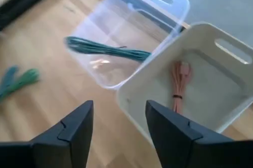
How far is the fingertip position from the white bin at pixel <144, 93>? In inches, please. A rough figure will do. Spell it out. Eight inches.
